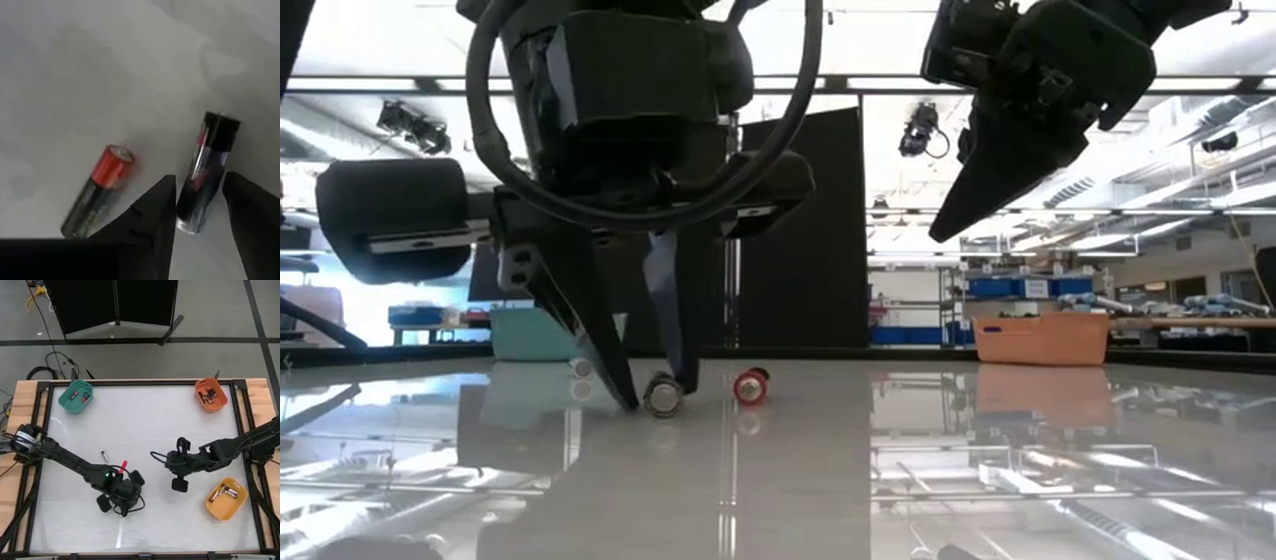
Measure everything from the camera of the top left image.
the dark cylindrical battery near (x=206, y=166) camera range: 8.9 centimetres.
point (x=242, y=74) to point (x=260, y=193) dist: 4.4 centimetres.
point (x=242, y=74) range from camera: 9.0 centimetres.
dist point (x=96, y=39) to the dark cylindrical battery near (x=206, y=166): 7.1 centimetres.
distance camera to point (x=237, y=241): 8.8 centimetres.
